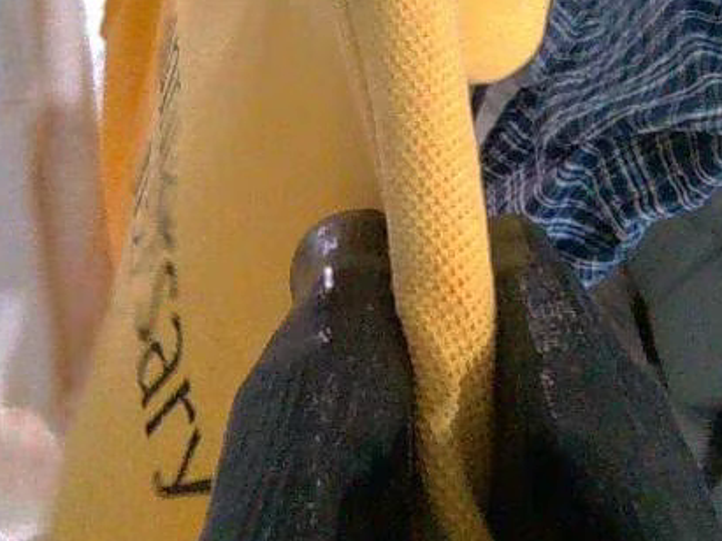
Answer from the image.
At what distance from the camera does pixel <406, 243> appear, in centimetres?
About 6.9 centimetres.

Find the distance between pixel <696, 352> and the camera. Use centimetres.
Approximately 94.2 centimetres.

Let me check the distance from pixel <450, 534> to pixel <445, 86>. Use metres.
Roughly 0.043 metres.

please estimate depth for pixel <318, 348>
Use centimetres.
6.4 centimetres from the camera.

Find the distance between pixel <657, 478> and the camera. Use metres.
Approximately 0.057 metres.

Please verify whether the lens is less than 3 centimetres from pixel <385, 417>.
No.

